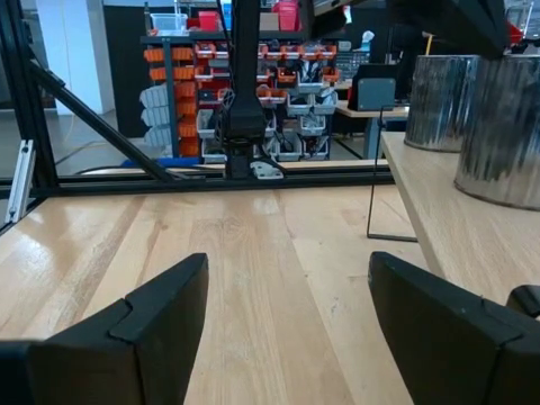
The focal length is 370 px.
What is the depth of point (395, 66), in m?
2.06
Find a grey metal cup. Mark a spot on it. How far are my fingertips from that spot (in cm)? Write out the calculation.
Where the fingertips would meet: at (286, 265), depth ≈ 10.9 cm
Grey metal cup: at (532, 88), depth ≈ 20.3 cm
Forward = object depth − fingertip depth = 20.3 − 10.9 = 9.4 cm
Right of the fingertips ≈ 14.8 cm
Down from the fingertips ≈ -8.4 cm
Distance = √(forward² + right² + down²) = √(9.4² + 14.8² + (-8.4)²) = 19.4 cm
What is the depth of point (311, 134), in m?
2.21
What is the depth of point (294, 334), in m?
0.33
